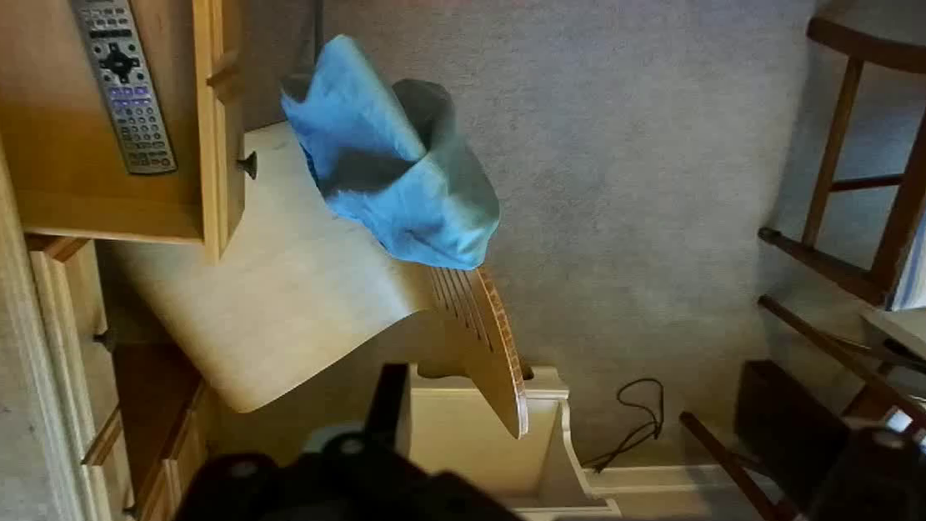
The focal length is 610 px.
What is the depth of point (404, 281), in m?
1.014
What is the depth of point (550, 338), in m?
1.649
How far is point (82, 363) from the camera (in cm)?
68.1
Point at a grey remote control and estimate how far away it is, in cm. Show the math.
Pixel: (125, 92)
Edges: (102, 93), (151, 77)
Size in the image = √((151 − 102)² + (93 − 77)²) = 52 px
Actual size ≈ 5.4 cm
Depth = focal length × actual size / size in the image = 610 × 5.4 / 52 = 63.3 cm
